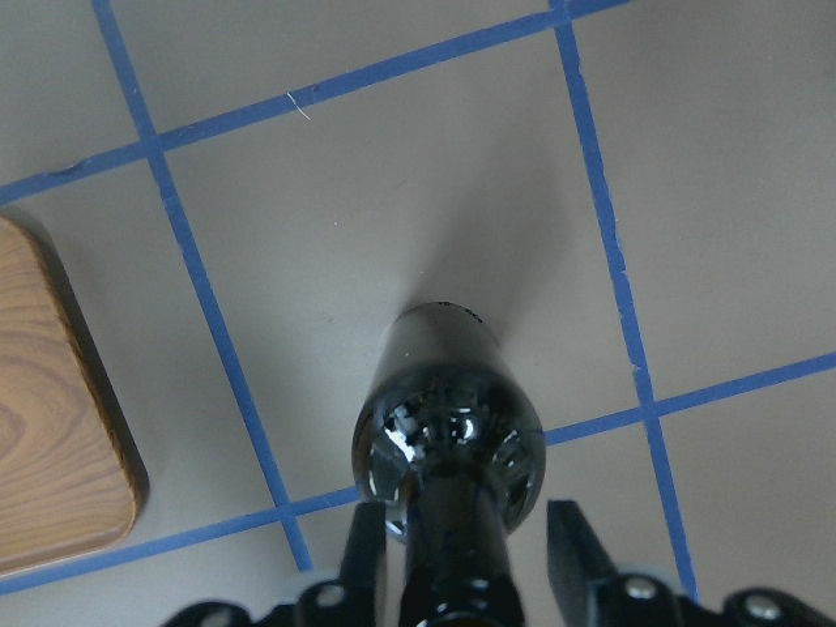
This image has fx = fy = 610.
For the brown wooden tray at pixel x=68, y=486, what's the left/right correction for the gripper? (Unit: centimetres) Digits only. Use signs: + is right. -24.0
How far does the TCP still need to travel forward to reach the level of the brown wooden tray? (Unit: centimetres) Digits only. 22.2
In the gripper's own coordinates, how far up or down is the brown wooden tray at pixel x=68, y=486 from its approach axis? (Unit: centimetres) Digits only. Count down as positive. 7.9
